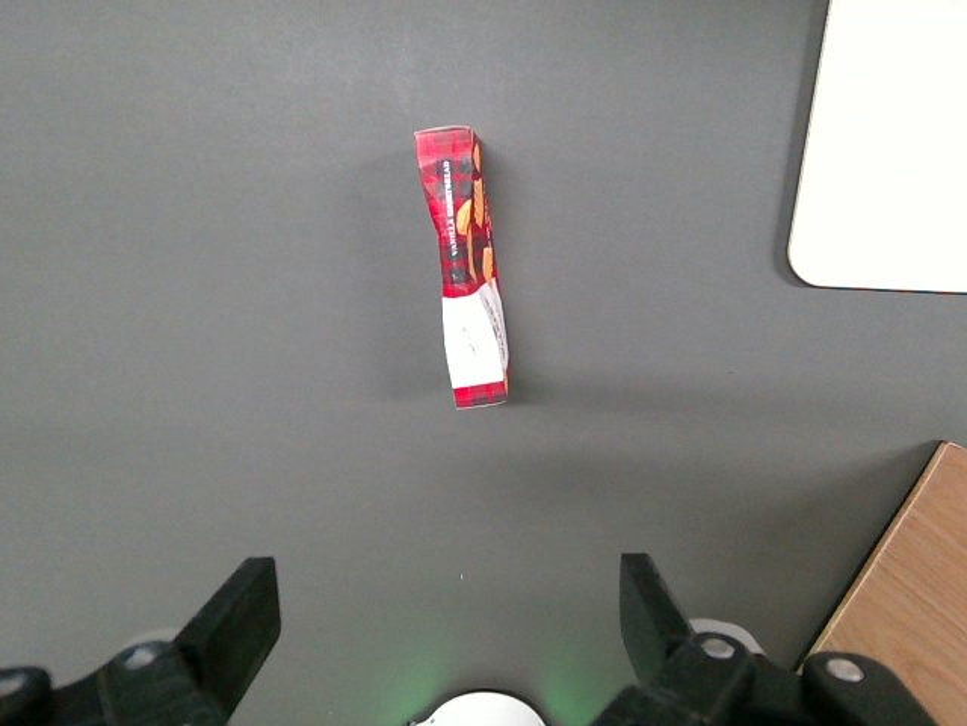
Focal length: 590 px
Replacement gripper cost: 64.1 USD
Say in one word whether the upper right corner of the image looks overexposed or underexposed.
Overexposed
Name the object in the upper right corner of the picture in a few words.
A white, round-cornered flat object
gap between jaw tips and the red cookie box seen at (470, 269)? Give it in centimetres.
32.4
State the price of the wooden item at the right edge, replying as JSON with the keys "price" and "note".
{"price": null, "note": "The price can't be told from the photo."}
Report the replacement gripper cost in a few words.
64.1 USD
